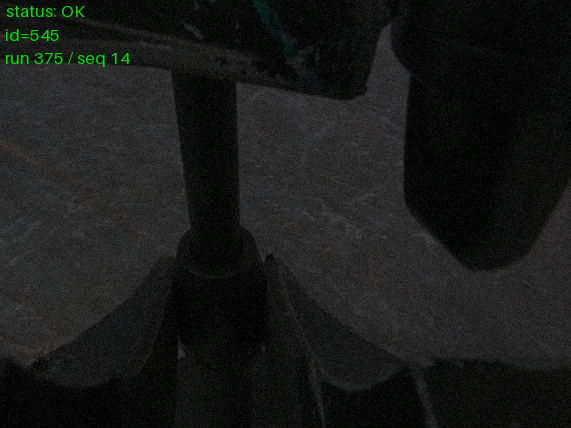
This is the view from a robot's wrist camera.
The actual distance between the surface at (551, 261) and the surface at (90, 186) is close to 29.7 centimeters.
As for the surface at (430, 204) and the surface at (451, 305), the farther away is the surface at (451, 305).
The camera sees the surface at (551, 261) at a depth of 31.0 centimeters.
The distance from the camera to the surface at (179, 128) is 9.2 centimeters.
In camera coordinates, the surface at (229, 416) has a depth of 13.5 centimeters.
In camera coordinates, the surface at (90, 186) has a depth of 34.2 centimeters.
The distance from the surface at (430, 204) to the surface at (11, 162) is 36.3 centimeters.
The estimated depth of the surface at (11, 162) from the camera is 35.7 centimeters.
